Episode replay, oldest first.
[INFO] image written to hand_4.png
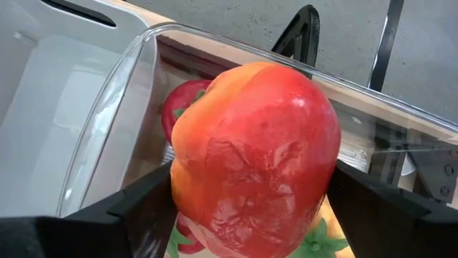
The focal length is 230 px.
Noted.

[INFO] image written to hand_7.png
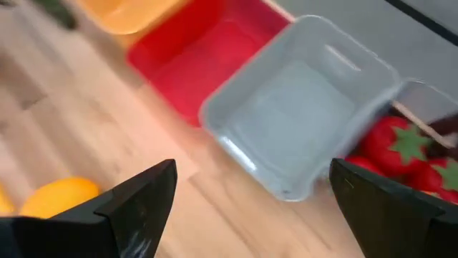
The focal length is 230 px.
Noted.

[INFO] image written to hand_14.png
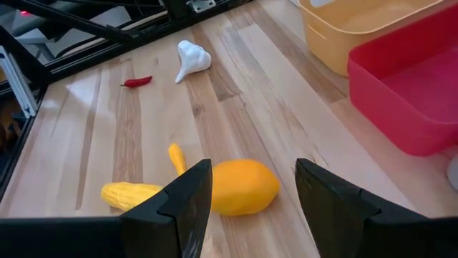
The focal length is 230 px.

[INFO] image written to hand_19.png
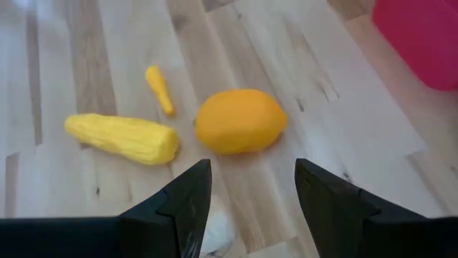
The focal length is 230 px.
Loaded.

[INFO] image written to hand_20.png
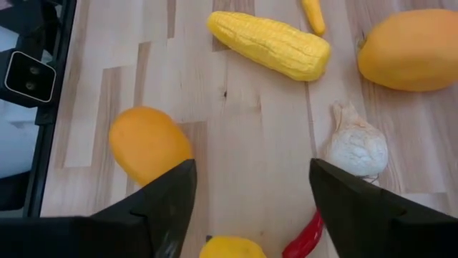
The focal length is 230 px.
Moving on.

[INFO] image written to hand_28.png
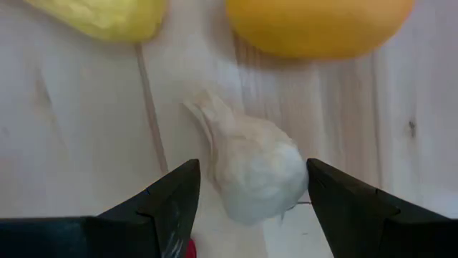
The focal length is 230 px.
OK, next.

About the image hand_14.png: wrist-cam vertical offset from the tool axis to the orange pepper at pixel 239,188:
7 cm down
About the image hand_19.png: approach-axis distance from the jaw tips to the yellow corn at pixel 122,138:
9 cm
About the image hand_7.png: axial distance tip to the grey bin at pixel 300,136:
19 cm
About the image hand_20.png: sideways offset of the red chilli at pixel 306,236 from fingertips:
4 cm right
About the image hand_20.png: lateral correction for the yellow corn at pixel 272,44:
right
